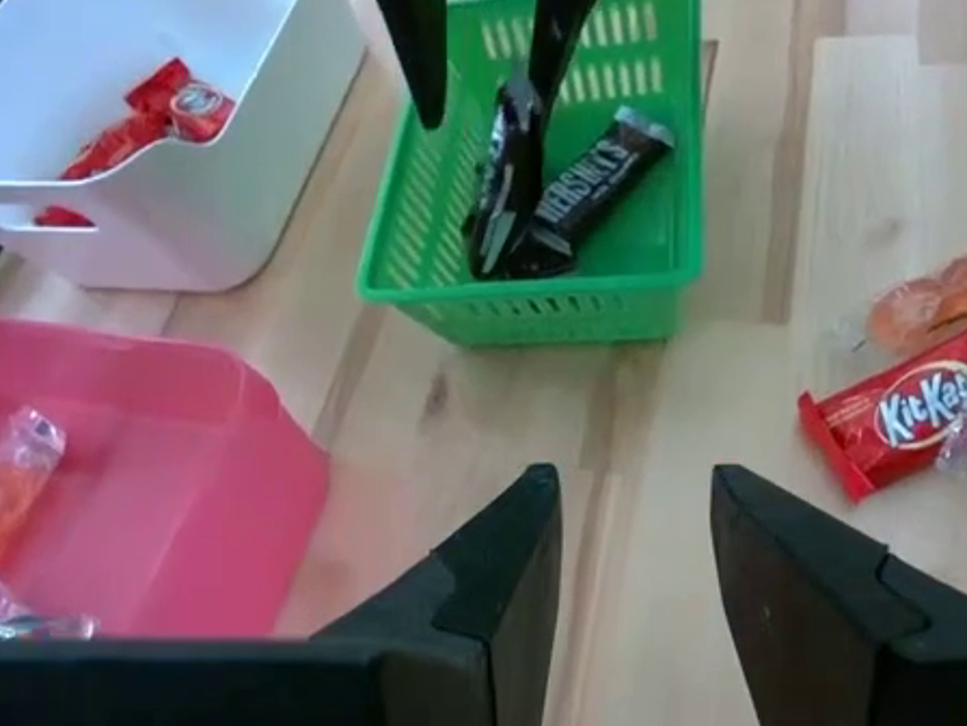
The up/down offset of the pink bin seen at (72, 495) from the tool axis, in the tool frame, is 8.9 centimeters down.
For the fingers to line up with the pink bin seen at (72, 495), the hand should shift 21.6 centimeters to the left.
For alignment with the red KitKat seen at (931, 400), the direction of travel is right.
The fingertips would draw level with the pink bin seen at (72, 495) after a forward move of 15.1 centimeters.
